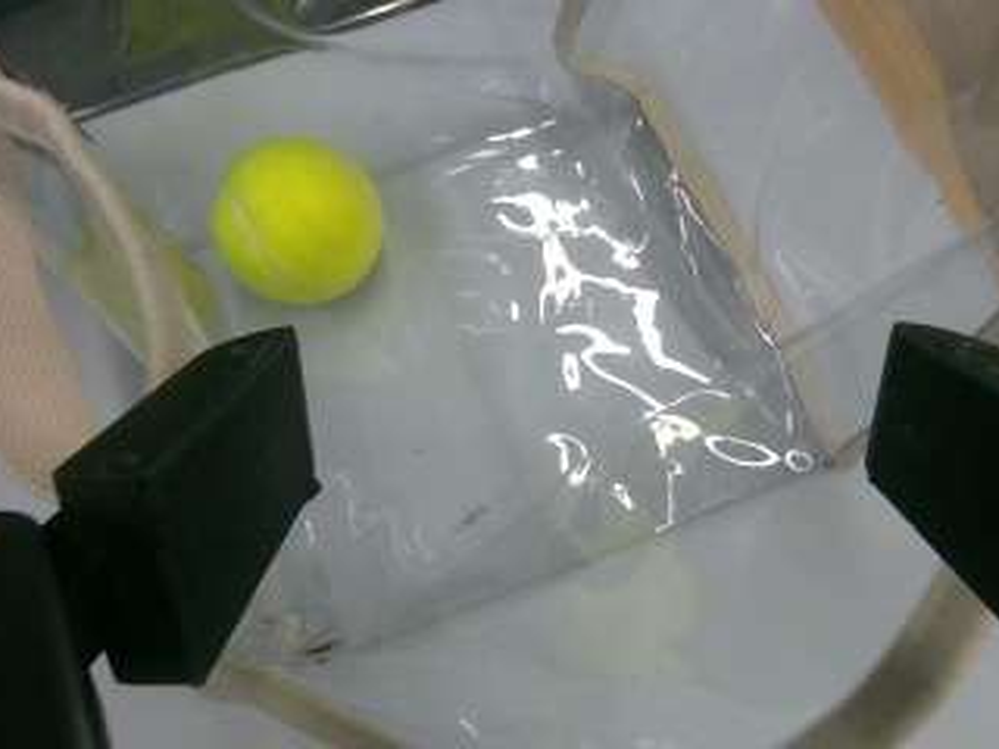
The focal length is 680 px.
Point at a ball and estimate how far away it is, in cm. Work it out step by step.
Location: (298, 220)
Endpoints: (210, 221), (382, 221)
Span in the image = 382 - 210 = 172 px
True span: about 6.4 cm
Depth = focal length * true span / span in the image = 680 * 6.4 / 172 = 25.3 cm
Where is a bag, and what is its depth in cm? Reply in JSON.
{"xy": [616, 469], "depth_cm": 28.8}
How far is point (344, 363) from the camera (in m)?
0.300
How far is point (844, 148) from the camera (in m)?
0.325
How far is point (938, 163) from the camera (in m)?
0.323
